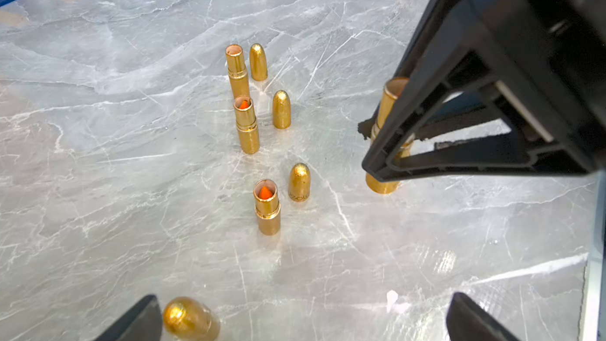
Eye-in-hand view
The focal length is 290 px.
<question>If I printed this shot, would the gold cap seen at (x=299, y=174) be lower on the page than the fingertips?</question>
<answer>No</answer>
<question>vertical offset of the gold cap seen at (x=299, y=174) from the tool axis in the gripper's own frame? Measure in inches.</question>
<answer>Down 1.5 inches</answer>
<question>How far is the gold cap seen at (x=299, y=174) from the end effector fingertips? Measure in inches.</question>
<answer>5.6 inches</answer>
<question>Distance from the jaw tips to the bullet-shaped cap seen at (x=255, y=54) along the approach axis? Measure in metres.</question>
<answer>0.260 metres</answer>
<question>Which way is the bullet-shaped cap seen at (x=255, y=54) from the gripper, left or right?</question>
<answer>Left</answer>
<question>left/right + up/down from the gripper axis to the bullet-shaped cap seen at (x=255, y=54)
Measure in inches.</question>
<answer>Left 2.1 inches / up 0.9 inches</answer>
